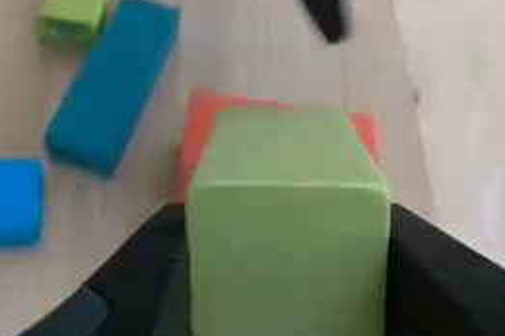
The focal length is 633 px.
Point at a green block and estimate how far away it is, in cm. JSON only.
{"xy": [288, 247], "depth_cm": 9.0}
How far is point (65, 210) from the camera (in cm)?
20.5
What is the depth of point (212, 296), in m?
0.09
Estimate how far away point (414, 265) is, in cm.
8.2
